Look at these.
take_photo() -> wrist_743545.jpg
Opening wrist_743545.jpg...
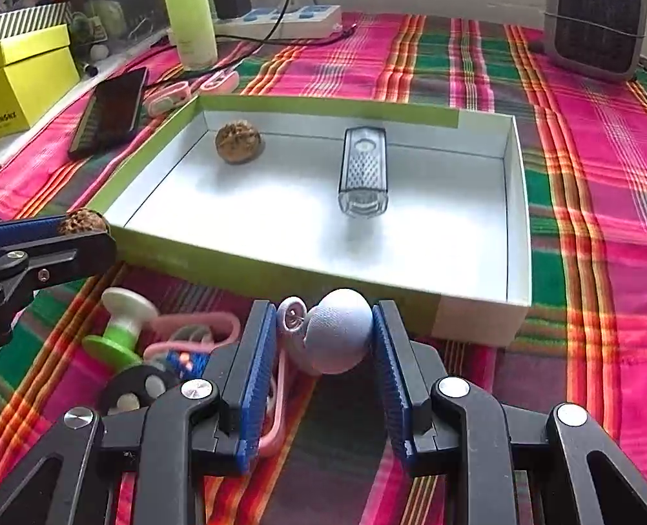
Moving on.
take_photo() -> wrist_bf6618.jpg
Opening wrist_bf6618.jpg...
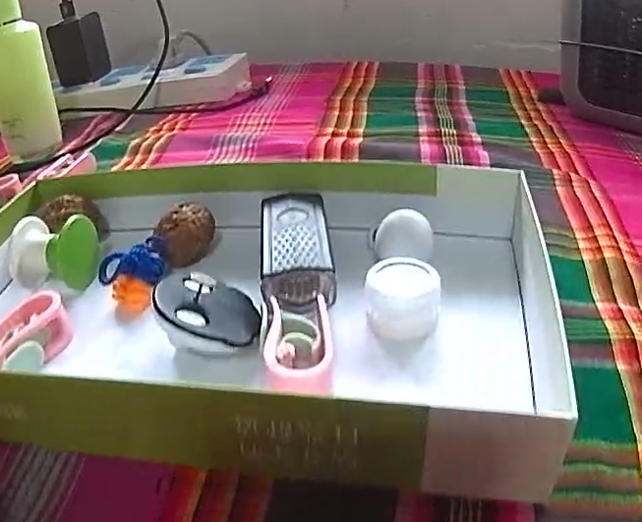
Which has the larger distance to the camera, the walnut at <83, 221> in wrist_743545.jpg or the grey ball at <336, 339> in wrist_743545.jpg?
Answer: walnut
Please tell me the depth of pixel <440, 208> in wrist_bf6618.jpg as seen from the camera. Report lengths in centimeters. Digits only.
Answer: 26.7
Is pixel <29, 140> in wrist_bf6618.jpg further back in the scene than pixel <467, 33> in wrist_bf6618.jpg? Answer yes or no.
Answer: No
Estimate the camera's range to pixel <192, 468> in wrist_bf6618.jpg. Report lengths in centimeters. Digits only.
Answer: 17.1
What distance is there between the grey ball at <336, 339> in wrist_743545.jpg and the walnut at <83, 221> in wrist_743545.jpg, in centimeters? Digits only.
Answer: 12.1
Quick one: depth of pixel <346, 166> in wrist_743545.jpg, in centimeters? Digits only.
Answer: 22.5
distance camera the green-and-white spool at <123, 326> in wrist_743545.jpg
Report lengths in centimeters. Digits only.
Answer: 17.0
